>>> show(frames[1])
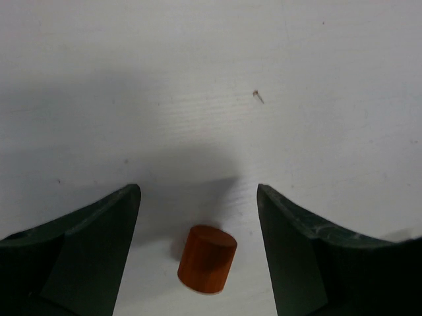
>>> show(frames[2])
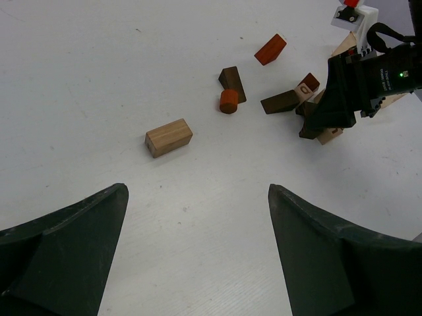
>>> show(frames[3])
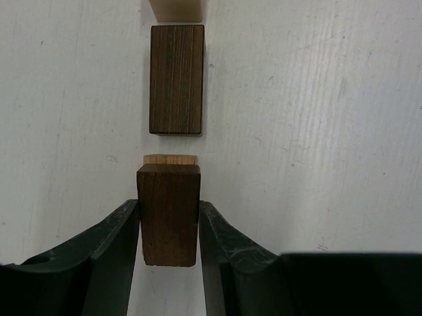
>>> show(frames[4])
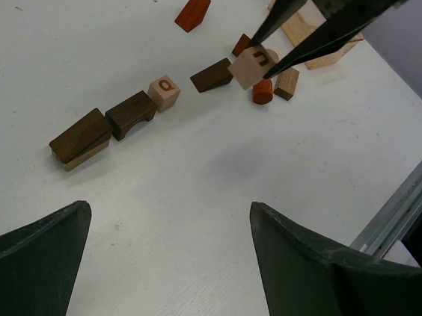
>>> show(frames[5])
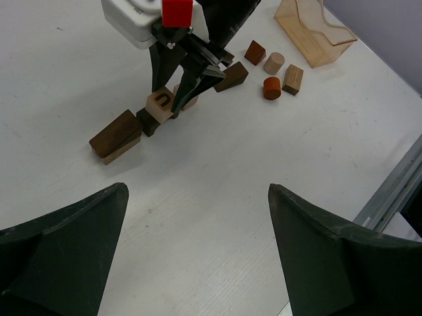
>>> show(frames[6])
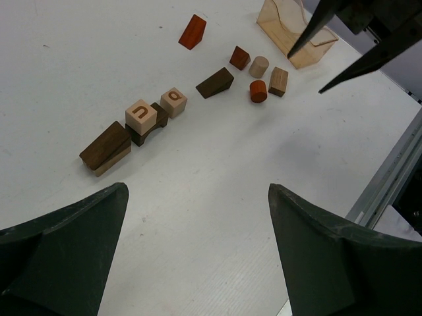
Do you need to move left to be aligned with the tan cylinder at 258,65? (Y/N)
N
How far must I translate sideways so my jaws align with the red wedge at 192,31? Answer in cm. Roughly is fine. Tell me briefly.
Looks like 2 cm left.
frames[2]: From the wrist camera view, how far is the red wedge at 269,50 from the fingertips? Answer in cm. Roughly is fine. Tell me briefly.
The red wedge at 269,50 is 44 cm away.
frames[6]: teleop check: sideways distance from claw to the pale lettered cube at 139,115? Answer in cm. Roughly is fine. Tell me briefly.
Close to 8 cm left.
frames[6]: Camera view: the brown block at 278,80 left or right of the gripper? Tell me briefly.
The brown block at 278,80? right.
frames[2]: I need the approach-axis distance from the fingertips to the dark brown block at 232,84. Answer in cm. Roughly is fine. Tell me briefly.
Around 30 cm forward.
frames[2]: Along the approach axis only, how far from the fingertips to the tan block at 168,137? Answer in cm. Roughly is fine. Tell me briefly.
About 17 cm, forward only.
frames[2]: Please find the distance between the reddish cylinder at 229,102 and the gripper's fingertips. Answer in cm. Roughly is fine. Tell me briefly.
About 29 cm straight-line.
